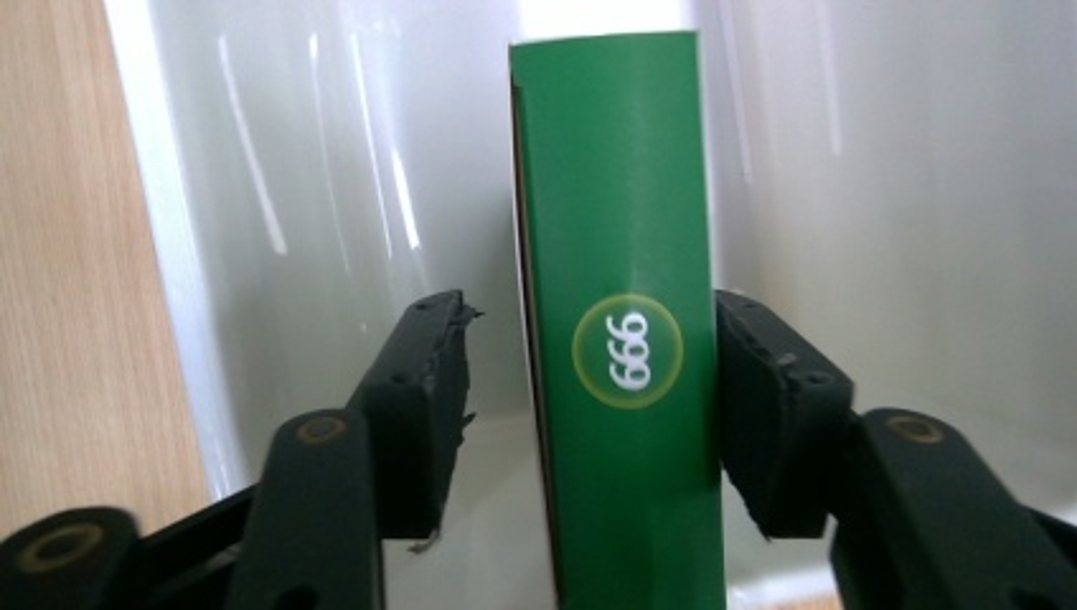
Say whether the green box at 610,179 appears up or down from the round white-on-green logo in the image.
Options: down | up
up
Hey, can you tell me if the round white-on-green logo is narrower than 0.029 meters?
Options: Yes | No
Yes
